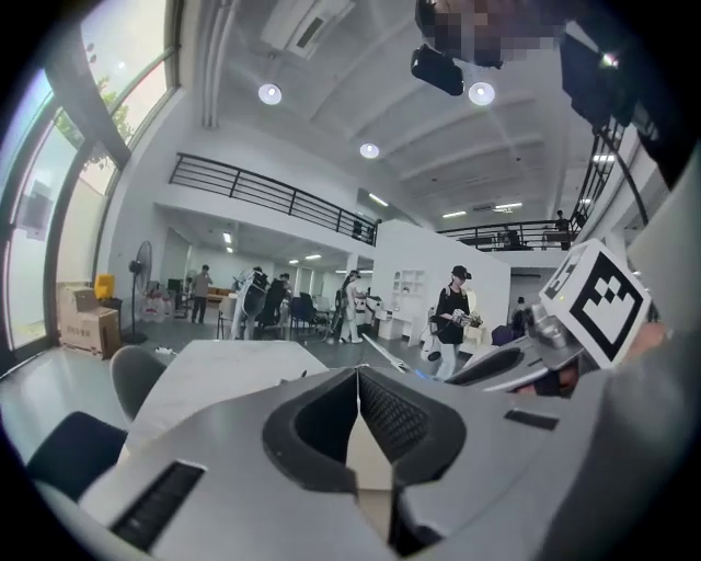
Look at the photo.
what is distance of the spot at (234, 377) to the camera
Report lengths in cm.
49.9 centimeters
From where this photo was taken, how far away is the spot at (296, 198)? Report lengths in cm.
389.5 centimeters
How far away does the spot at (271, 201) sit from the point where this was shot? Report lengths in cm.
350.4 centimeters
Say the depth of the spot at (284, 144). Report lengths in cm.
351.4 centimeters
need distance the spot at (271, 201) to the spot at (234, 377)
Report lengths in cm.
408.4 centimeters
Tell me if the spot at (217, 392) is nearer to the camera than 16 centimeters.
no
